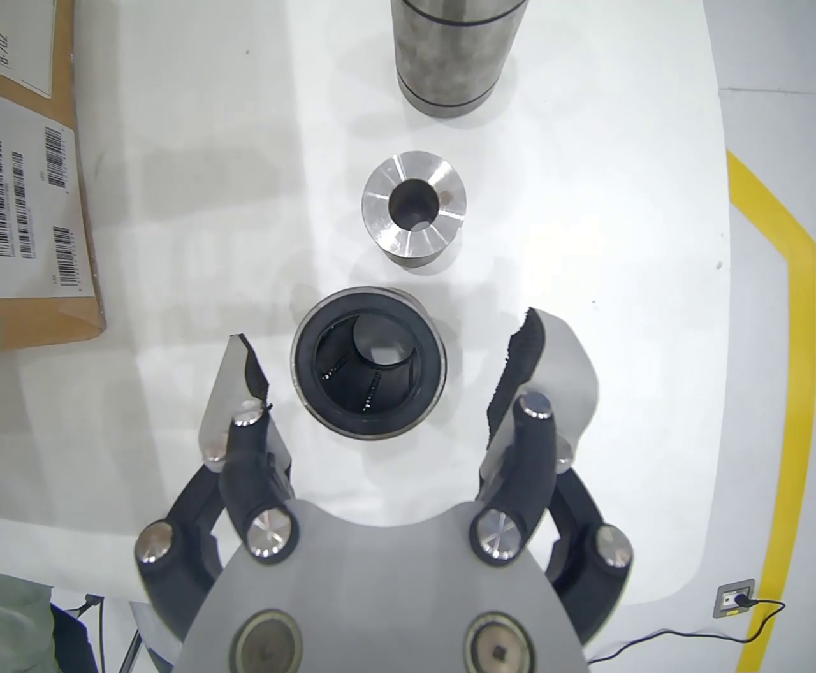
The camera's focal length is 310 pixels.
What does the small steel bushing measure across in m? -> 0.038 m
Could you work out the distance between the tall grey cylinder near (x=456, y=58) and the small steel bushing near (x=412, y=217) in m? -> 0.063 m
